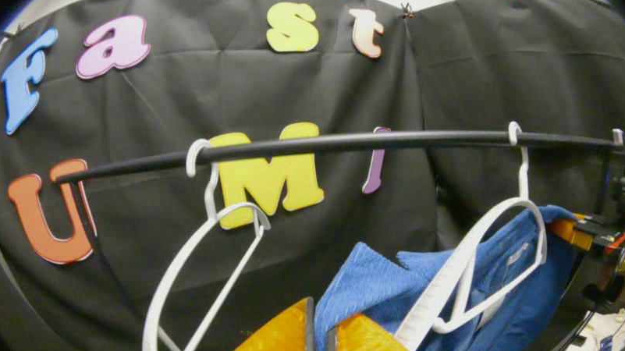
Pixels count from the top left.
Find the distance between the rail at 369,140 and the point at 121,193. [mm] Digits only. 542
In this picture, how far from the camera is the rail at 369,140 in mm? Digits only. 187
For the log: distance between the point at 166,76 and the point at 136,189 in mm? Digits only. 300
